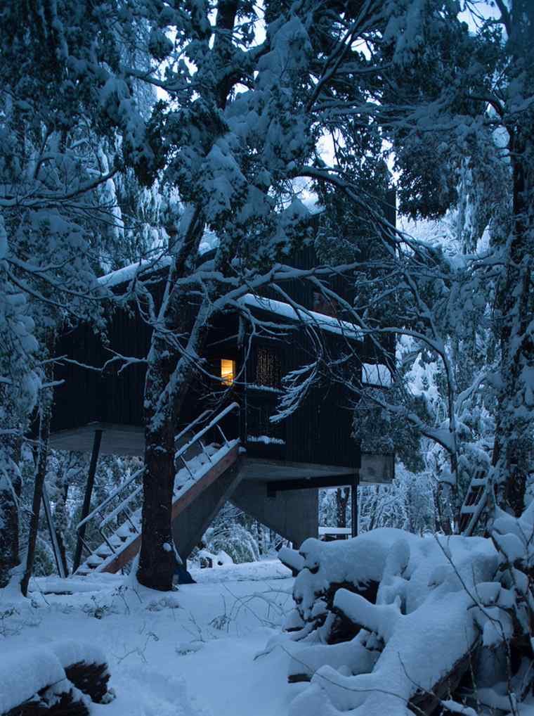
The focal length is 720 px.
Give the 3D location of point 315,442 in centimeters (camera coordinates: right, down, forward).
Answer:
(145, 255, 2164)

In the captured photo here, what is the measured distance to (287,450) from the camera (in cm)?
2052

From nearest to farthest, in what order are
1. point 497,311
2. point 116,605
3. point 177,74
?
point 177,74 < point 116,605 < point 497,311

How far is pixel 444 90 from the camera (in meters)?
10.7

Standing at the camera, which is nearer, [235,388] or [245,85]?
[245,85]

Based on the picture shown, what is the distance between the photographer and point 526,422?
36.3 feet

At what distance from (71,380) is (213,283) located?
847 centimetres

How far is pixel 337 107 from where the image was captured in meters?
13.1

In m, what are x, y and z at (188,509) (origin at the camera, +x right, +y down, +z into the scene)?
(-2.09, 4.04, 19.16)

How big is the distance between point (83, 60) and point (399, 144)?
6.45 metres

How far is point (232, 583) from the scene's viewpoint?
15266mm

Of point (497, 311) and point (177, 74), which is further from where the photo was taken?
point (497, 311)

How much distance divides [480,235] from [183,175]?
8693 mm

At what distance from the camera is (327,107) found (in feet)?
40.7

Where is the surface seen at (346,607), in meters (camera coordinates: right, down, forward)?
(0.59, 1.84, 5.32)

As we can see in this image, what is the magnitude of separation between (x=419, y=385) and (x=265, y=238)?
93.7 feet

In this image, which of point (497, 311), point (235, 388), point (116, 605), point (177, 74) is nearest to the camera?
point (177, 74)

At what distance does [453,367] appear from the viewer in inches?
1112

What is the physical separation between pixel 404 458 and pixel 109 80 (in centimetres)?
1856

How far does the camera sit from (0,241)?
6.73 m

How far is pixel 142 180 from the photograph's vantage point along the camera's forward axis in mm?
8203

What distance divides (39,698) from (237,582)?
11.5 m
